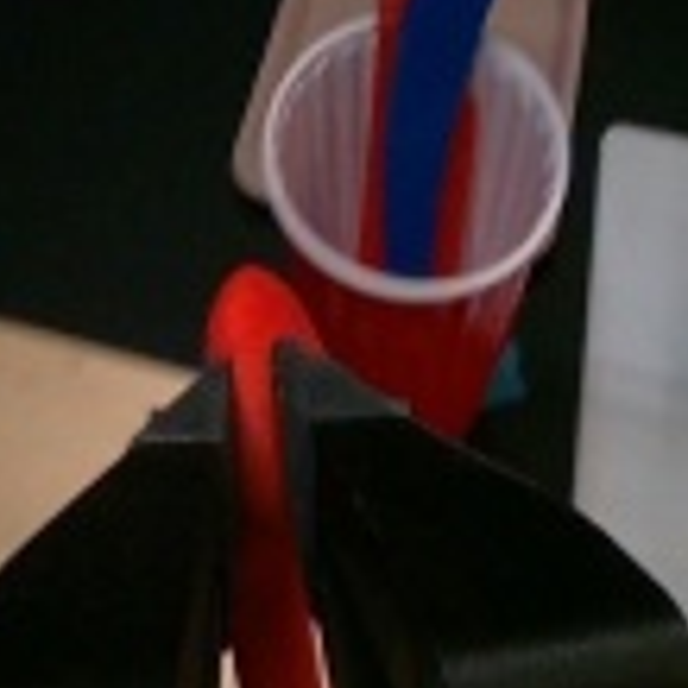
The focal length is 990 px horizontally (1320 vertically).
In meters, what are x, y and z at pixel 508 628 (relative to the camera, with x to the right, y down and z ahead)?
(0.012, 0.016, 0.079)

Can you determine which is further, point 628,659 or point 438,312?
point 438,312

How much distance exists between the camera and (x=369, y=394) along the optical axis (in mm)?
123

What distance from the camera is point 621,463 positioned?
389mm

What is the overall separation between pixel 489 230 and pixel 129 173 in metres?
0.216

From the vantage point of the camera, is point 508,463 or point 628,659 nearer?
point 628,659

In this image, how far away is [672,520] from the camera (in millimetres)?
379

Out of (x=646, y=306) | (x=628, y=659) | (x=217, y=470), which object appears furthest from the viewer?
(x=646, y=306)

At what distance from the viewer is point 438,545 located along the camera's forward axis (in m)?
0.090

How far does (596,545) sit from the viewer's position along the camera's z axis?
88 mm

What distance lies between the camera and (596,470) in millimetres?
387

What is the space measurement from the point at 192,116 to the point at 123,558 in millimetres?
431

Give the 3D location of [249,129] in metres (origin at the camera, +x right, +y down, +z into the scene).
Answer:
(-0.048, -0.081, 0.490)

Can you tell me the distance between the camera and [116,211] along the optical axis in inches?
18.81

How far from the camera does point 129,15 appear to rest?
0.541m

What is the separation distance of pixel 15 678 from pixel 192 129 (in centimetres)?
44.1

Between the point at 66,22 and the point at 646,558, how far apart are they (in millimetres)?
369

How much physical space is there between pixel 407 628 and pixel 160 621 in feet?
0.066

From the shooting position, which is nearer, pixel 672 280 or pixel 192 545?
pixel 192 545

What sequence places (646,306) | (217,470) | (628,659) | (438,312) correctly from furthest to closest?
(646,306) > (438,312) > (217,470) > (628,659)

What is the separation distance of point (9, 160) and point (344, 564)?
17.09 inches

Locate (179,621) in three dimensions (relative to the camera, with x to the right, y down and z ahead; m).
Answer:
(-0.013, 0.017, 0.081)

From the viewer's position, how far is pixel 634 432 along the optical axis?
395 millimetres
